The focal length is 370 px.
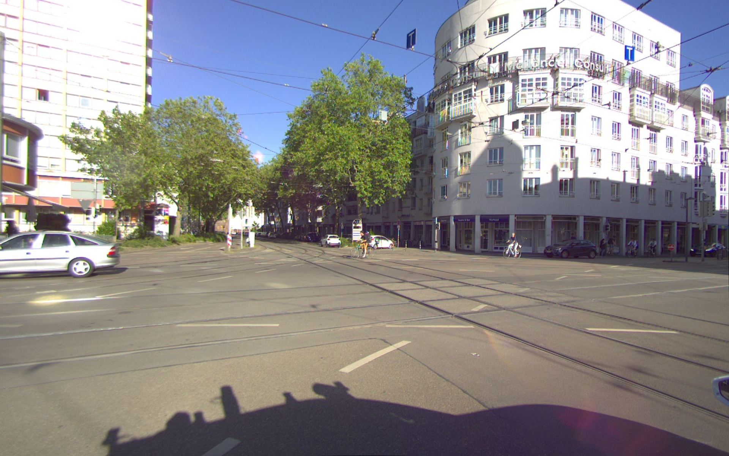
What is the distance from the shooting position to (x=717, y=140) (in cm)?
4576

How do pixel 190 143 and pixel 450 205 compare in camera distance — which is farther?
pixel 190 143

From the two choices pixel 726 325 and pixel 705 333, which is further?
pixel 726 325

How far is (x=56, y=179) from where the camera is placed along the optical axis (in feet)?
159

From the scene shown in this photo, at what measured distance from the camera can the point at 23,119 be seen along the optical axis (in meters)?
48.5

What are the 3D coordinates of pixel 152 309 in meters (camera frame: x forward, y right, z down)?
(8.79, -5.06, 1.77)

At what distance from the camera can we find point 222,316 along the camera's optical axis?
321 inches

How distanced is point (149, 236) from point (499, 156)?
109ft

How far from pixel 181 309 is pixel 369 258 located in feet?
47.6

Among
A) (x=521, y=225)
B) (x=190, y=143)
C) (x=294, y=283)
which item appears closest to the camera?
(x=294, y=283)

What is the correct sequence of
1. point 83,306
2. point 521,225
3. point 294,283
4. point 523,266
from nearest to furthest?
point 83,306, point 294,283, point 523,266, point 521,225

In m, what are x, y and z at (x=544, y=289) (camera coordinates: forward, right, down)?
(11.32, 5.37, 1.72)

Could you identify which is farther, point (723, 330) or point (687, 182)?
point (687, 182)

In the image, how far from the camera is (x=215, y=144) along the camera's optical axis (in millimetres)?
45918

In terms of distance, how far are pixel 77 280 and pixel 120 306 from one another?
163 inches

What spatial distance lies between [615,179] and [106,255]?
132 ft

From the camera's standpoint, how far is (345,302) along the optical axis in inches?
373

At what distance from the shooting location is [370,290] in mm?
11246

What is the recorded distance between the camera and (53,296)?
10453mm

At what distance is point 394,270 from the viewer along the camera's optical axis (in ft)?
54.6

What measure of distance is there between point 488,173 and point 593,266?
57.0 feet

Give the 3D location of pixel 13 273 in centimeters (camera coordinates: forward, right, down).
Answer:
(1087, -1028, 118)

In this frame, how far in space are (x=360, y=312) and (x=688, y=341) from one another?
5.89 meters
